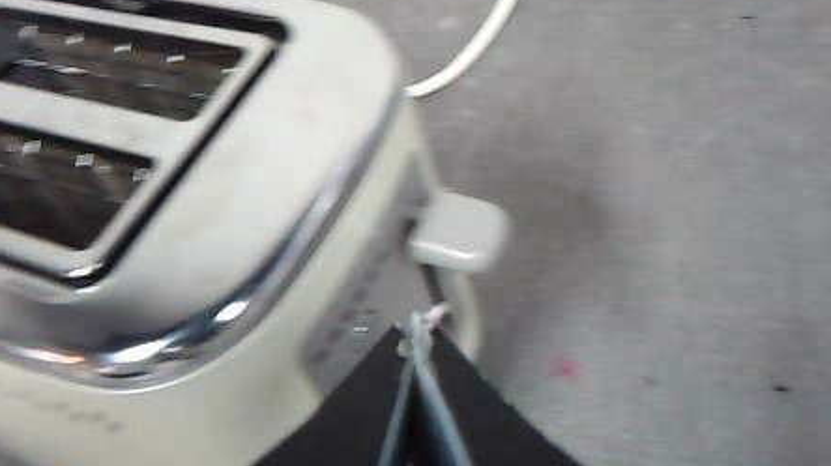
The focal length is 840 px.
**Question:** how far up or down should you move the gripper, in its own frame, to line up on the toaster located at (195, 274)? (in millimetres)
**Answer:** 31 millimetres down

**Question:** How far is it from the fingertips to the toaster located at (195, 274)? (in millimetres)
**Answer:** 107 millimetres

